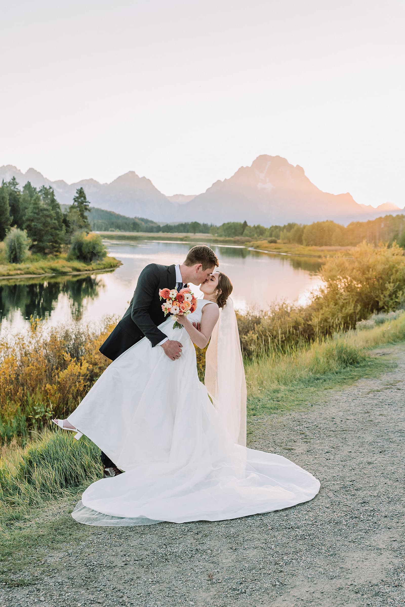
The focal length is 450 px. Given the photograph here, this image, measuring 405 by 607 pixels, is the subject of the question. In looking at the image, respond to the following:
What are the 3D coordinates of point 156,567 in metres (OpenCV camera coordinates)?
(-0.27, 1.58, 2.70)

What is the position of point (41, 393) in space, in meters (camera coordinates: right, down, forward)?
(-2.82, 1.58, 7.85)

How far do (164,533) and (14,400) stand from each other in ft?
18.9

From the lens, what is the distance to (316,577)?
256 cm

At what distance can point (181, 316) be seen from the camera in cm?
361

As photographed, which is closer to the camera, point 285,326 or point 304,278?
point 285,326

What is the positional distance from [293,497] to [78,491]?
1.81 m

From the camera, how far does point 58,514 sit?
341cm

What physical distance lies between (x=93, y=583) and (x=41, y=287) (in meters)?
51.3

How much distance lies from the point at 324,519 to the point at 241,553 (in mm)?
751

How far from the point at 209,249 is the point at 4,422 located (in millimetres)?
5421

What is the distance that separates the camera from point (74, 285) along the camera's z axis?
180 ft

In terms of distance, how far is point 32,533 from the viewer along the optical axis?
3109mm

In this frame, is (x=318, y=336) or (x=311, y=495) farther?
(x=318, y=336)

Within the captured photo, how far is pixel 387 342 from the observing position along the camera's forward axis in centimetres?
1036

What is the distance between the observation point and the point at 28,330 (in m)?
10.6

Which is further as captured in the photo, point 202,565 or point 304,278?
point 304,278

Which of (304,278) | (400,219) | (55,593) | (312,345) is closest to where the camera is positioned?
(55,593)

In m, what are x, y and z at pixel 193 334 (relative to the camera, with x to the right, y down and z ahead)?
(-0.07, 0.26, 3.71)

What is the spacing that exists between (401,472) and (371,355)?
5400mm

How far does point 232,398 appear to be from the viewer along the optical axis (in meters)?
4.29

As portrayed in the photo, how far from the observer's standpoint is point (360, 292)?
16.6m

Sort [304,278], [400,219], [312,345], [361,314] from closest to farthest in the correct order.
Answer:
[312,345], [361,314], [304,278], [400,219]
